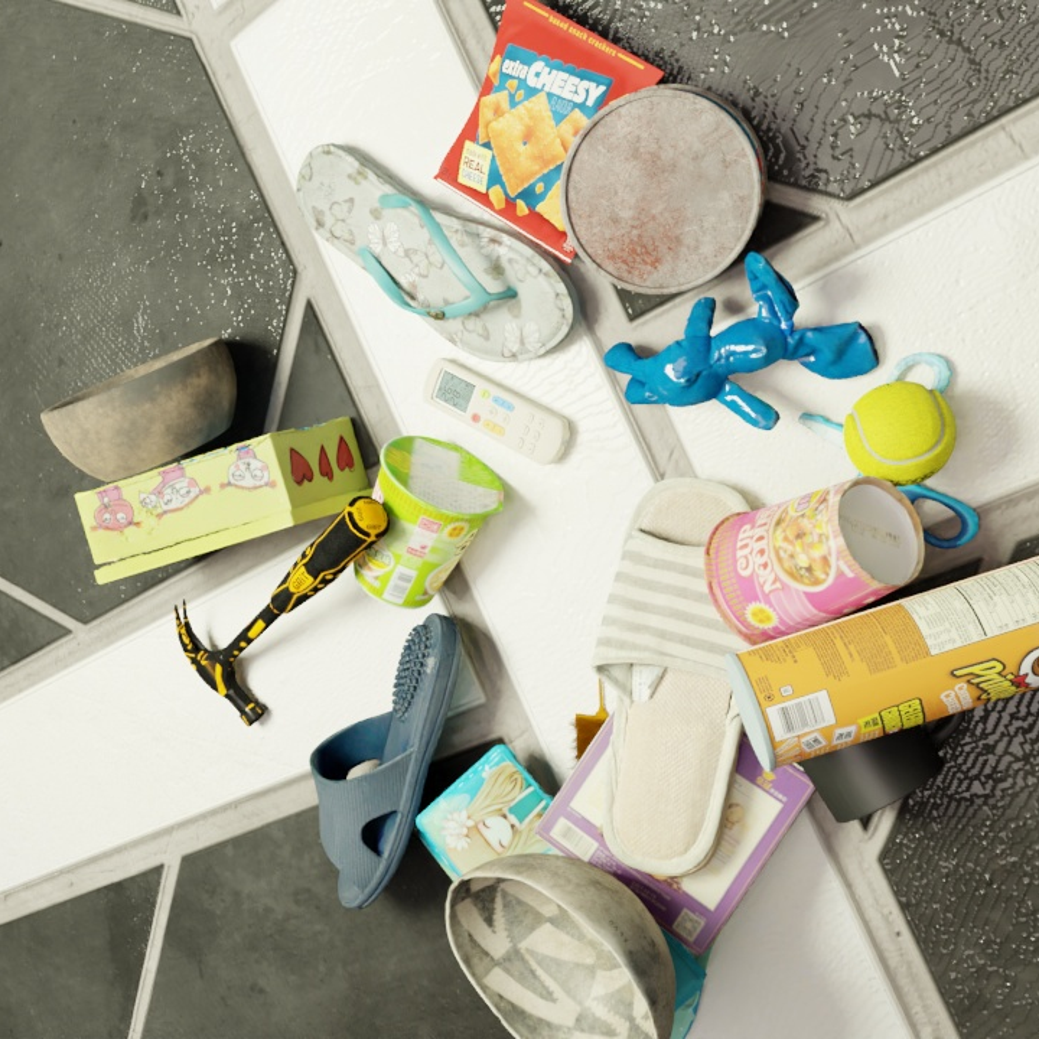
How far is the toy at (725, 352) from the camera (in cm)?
87.1
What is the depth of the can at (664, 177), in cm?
87.2
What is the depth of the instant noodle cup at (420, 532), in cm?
101.3
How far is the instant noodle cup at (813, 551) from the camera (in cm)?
82.9
